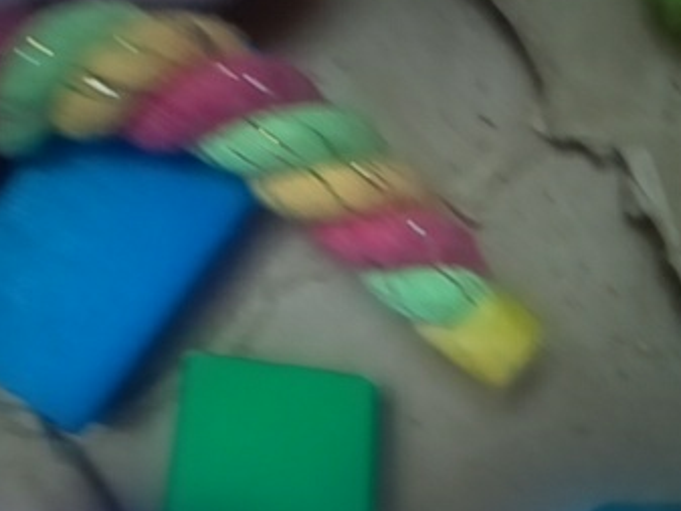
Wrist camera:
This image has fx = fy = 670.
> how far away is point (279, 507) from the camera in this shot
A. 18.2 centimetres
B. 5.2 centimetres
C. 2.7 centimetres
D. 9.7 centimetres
D
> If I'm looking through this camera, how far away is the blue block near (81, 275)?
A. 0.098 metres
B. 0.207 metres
A
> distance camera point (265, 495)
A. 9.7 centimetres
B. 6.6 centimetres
A
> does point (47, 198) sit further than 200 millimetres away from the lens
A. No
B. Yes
A
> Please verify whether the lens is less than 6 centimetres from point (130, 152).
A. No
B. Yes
A
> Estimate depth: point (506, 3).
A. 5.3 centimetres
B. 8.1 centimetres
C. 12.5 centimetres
C
